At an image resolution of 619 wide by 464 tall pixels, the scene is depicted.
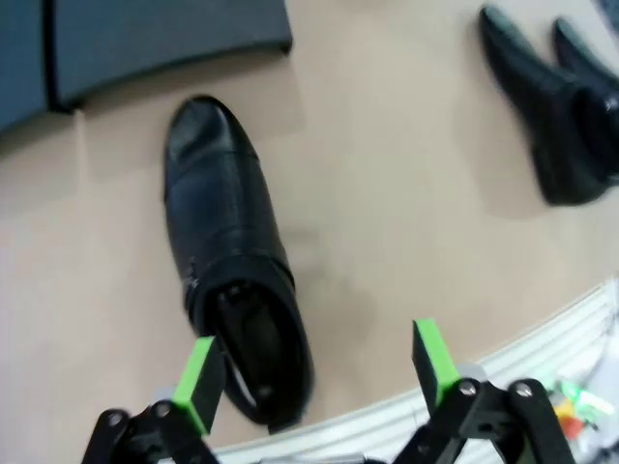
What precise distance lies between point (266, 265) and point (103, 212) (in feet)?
0.612

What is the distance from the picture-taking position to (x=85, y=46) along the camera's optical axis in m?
0.226

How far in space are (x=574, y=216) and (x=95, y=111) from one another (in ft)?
1.882

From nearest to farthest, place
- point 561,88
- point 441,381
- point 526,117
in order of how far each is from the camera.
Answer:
point 441,381
point 561,88
point 526,117

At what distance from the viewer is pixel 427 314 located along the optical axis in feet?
1.077

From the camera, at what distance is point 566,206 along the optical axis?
1.100 feet

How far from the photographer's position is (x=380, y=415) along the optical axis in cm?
45.1

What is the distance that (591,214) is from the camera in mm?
374

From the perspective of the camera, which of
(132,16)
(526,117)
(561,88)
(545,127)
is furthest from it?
(526,117)

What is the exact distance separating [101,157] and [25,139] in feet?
0.361

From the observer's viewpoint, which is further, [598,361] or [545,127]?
[598,361]

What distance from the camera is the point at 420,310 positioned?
32.7 cm

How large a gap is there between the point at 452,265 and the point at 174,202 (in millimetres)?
267

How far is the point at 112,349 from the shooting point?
28.3 cm

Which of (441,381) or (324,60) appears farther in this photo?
(324,60)

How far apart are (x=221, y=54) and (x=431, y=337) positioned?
26.3 centimetres

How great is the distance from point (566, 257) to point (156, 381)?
1.587 feet

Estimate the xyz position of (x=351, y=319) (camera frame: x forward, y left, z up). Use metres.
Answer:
(0.317, -0.037, -0.075)

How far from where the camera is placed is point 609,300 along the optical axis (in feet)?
1.729

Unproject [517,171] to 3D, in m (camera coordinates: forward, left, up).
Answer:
(0.356, -0.239, 0.077)

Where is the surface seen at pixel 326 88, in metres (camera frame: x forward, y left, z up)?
(0.327, -0.014, 0.149)

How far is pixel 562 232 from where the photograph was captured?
362mm

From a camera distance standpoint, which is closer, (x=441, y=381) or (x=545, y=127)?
(x=441, y=381)
